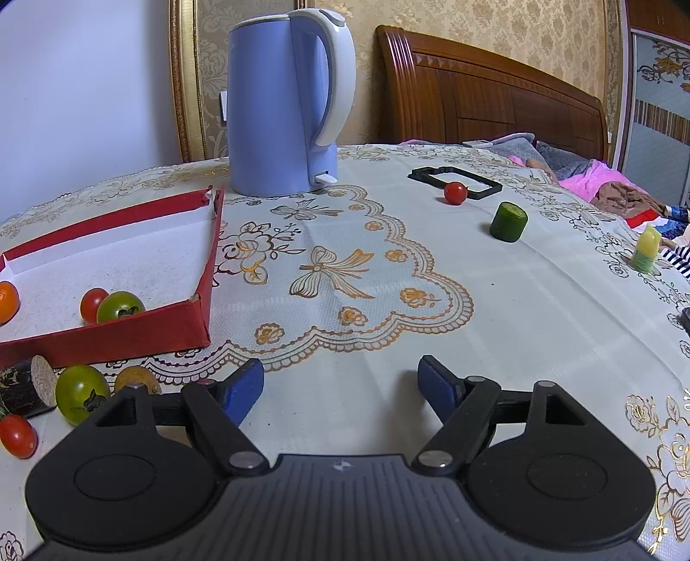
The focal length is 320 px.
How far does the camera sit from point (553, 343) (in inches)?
6.80

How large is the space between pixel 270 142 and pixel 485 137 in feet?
3.45

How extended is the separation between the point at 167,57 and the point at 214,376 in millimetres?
962

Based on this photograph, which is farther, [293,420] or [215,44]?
[215,44]

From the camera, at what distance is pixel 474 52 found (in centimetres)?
91.6

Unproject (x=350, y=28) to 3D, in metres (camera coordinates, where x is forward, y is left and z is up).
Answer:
(0.776, -0.029, 0.823)

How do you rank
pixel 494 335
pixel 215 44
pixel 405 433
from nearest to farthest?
pixel 405 433
pixel 494 335
pixel 215 44

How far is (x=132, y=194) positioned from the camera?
43.5cm

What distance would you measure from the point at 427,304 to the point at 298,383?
101 mm

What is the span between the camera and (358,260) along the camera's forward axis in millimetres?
254

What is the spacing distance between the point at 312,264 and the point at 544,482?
0.22m

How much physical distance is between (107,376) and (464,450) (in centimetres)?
19.6

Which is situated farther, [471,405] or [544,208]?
[544,208]

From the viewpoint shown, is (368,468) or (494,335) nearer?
(368,468)

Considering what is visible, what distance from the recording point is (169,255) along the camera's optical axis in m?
0.26

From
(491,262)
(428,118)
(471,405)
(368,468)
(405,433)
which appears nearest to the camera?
(368,468)

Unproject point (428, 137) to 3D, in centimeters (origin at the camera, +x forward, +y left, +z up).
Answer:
(95.3, -28.4, 49.7)

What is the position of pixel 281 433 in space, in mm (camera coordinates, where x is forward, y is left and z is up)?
(135, 27, -66)

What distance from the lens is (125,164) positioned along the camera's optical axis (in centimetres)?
75.9

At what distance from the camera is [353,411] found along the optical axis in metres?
0.14

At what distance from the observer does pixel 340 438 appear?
13.3 centimetres

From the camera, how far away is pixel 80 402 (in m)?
0.11

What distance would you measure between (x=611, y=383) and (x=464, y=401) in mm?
149
